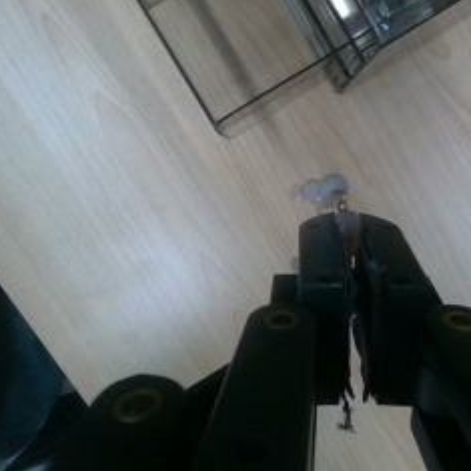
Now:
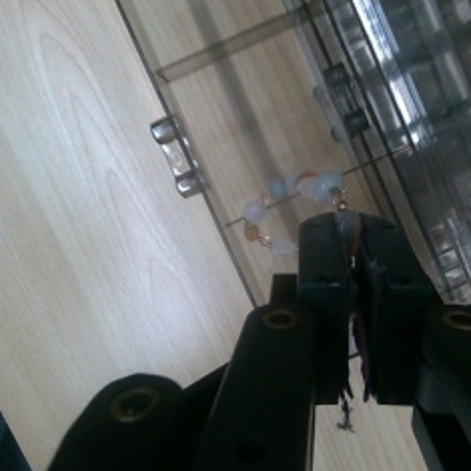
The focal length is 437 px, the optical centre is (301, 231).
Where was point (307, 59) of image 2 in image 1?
out of view
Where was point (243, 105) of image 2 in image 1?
out of view
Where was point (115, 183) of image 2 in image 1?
[51, 25]
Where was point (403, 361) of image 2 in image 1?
on the gripper
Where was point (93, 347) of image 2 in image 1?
[56, 185]
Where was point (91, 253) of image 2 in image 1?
[40, 95]
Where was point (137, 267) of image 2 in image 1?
[85, 104]
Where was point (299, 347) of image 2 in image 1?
on the gripper
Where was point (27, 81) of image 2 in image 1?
out of view
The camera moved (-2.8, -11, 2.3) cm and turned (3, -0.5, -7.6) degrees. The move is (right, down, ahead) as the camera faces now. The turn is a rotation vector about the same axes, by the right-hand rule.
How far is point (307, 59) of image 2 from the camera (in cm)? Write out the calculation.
Match in image 1: out of view, so can't triangulate
Estimated depth: about 26.2 cm
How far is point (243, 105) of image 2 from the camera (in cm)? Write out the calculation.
Match in image 1: out of view, so can't triangulate
Estimated depth: about 26.4 cm
